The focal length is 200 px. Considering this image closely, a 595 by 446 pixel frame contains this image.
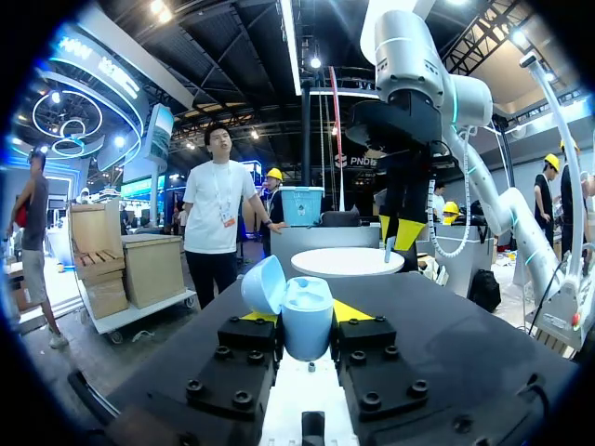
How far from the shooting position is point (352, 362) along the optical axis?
0.197 feet

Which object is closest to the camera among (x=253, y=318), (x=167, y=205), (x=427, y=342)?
(x=253, y=318)

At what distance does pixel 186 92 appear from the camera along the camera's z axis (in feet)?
8.261

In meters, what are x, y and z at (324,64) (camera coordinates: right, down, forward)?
(0.285, -2.507, 2.229)

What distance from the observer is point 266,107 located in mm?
4856

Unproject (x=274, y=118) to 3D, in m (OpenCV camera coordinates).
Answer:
(-0.948, -3.270, 5.177)

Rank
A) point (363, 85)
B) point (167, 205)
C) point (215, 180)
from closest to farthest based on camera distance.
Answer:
point (215, 180), point (363, 85), point (167, 205)

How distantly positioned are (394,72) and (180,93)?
13.090 feet

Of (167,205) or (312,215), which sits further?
(167,205)

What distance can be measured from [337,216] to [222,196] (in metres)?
0.829

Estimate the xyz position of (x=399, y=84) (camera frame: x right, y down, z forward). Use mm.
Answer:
(108, -167, 163)

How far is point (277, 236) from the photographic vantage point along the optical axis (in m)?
1.455

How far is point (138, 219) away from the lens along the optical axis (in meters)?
2.119

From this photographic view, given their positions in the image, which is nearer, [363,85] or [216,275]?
[216,275]

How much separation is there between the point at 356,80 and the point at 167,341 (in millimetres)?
3567

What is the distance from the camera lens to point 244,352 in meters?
0.066

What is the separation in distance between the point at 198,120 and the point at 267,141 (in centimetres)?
252.9

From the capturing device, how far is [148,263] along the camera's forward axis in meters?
1.146

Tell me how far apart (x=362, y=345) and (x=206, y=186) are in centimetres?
121.2

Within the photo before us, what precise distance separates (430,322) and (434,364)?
0.452 ft

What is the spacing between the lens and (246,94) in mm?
4232

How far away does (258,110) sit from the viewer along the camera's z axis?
488.5cm

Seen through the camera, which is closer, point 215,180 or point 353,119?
point 353,119
